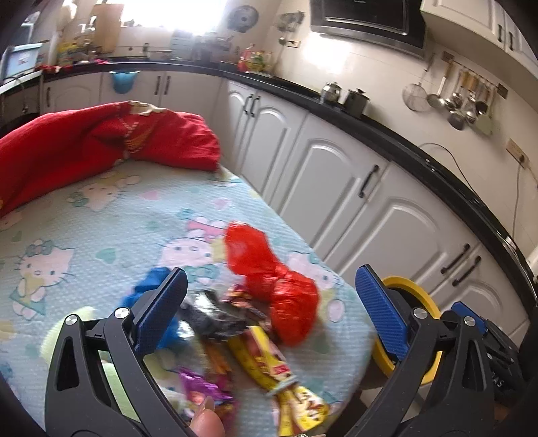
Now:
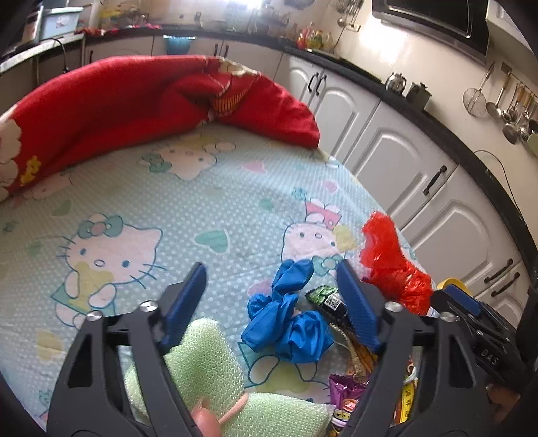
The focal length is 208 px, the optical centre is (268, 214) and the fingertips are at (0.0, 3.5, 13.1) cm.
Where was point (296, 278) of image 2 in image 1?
[151, 281]
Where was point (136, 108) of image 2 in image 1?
[65, 154]
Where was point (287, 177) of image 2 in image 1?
[177, 201]
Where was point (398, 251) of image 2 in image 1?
[268, 257]
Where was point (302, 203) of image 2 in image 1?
[184, 221]
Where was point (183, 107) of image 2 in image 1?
[99, 150]
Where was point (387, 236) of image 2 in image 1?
[248, 243]
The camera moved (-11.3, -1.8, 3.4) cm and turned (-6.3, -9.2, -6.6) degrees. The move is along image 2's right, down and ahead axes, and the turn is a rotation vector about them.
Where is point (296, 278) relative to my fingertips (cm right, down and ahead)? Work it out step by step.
Match in image 1: (151, 281)
Lens distortion: too large to triangulate
Depth by eye ≈ 16.1 cm
Right of the camera ≈ 2.2 cm
Down from the camera ≈ 5.2 cm
From the fingertips = (right, down, depth) - fingertips = (2.2, 5.2, 16.1) - (0.0, 3.5, 13.1) = (2.2, 1.7, 3.0) cm
Is that point where the fingertips would close? no
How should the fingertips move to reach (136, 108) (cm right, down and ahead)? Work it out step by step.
Match in image 1: (65, 154)
Lens distortion: too large to triangulate
Depth by eye ≈ 21.4 cm
Right of the camera ≈ -18.1 cm
Down from the camera ≈ -14.5 cm
From the fingertips = (right, down, depth) - fingertips = (-18.1, -14.5, 21.4) - (0.0, 3.5, 13.1) = (-18.1, -18.0, 8.3) cm
Is that point where the fingertips would close? no
